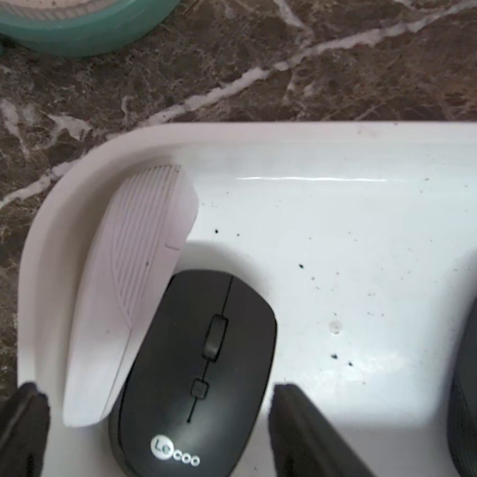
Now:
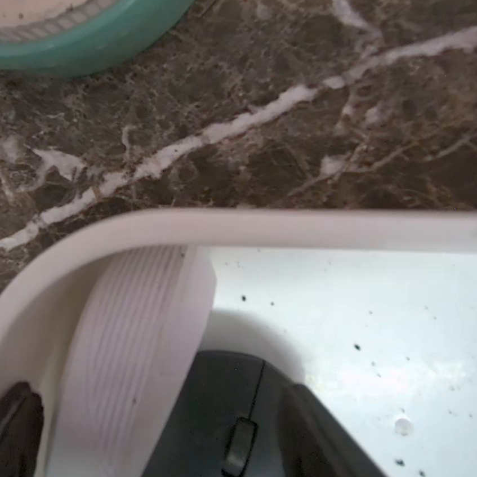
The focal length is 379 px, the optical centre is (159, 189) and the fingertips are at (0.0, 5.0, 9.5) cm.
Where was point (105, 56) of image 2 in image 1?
[115, 37]
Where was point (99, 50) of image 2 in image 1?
[114, 30]
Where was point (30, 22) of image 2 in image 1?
[65, 6]
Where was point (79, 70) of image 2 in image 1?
[89, 50]
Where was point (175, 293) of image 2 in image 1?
[173, 193]
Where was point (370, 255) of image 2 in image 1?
[308, 191]
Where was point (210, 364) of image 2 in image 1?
[190, 280]
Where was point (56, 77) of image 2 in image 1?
[69, 57]
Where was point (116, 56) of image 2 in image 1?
[121, 39]
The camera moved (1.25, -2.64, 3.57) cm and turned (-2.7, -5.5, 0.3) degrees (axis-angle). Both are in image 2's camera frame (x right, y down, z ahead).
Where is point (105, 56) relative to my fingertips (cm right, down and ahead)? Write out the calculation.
Match in image 1: (115, 37)
Lens distortion: small
Without the rotation = (115, 37) rotated by (2.7, 5.5, -0.3) degrees = (150, 17)
Shift in x = 150 - 105 = 45 px
Pixels from centre = 150 - 159 = -9 px
Depth = (focal length * move right - pixels from centre * move ahead) / shift = (379 * 1.25 - (-9) * 3.57) / 45 = (473.75 - (-32.13)) / 45 = 505.88 / 45 = 11.2 cm
Right of the camera ≈ -1.6 cm
Down from the camera ≈ -3.7 cm
From the fingertips = (right, down, depth) - fingertips = (-1.6, -3.7, 11.2) - (0.0, 5.0, 9.5) = (-1.6, -8.7, 1.7) cm
Between the fingers? no
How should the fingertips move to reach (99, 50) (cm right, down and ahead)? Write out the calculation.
Match in image 1: (114, 30)
Lens distortion: small
Without the rotation = (114, 30) rotated by (2.7, 5.5, -0.3) degrees = (149, 10)
Shift in x = 149 - 99 = 50 px
Pixels from centre = 149 - 159 = -10 px
Depth = (focal length * move right - pixels from centre * move ahead) / shift = (379 * 1.25 - (-10) * 3.57) / 50 = (473.75 - (-35.7)) / 50 = 509.45 / 50 = 10.2 cm
Right of the camera ≈ -1.6 cm
Down from the camera ≈ -3.5 cm
From the fingertips = (right, down, depth) - fingertips = (-1.6, -3.5, 10.2) - (0.0, 5.0, 9.5) = (-1.6, -8.5, 0.7) cm
Between the fingers? no
